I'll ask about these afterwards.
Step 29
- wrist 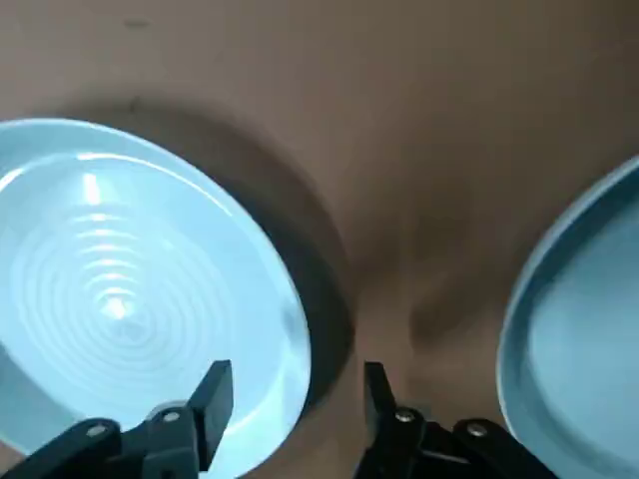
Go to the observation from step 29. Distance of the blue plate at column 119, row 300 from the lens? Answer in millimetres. Seen from the camera, the blue plate at column 119, row 300 lies at a depth of 182 mm.
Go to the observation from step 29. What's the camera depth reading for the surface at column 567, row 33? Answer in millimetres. The surface at column 567, row 33 is at a depth of 128 mm.
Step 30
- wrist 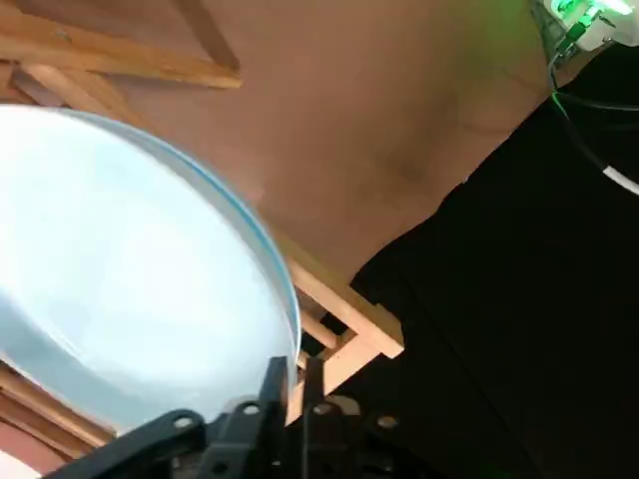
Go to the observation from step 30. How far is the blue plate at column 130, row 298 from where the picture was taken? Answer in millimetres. From the lens, the blue plate at column 130, row 298 is about 185 mm away.
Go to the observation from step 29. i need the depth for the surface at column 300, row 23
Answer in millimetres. The surface at column 300, row 23 is at a depth of 136 mm.
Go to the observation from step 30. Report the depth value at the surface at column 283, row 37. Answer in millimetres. The surface at column 283, row 37 appears at a camera distance of 342 mm.
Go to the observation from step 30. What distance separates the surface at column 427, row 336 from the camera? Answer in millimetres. The distance between the lens and the surface at column 427, row 336 is 620 mm.
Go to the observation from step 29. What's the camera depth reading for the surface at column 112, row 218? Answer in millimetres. The distance between the lens and the surface at column 112, row 218 is 167 mm.
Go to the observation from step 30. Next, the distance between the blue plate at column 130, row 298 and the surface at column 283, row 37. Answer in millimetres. The actual distance between the blue plate at column 130, row 298 and the surface at column 283, row 37 is close to 268 mm.
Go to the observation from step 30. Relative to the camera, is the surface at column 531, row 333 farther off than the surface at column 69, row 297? Yes.
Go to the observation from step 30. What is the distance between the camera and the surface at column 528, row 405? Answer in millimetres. By my estimate, the surface at column 528, row 405 is 537 mm from the camera.
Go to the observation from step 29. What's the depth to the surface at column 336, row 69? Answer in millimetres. The surface at column 336, row 69 lies at roughly 139 mm from the camera.
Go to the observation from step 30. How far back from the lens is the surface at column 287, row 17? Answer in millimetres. Relative to the camera, the surface at column 287, row 17 sits at a depth of 330 mm.
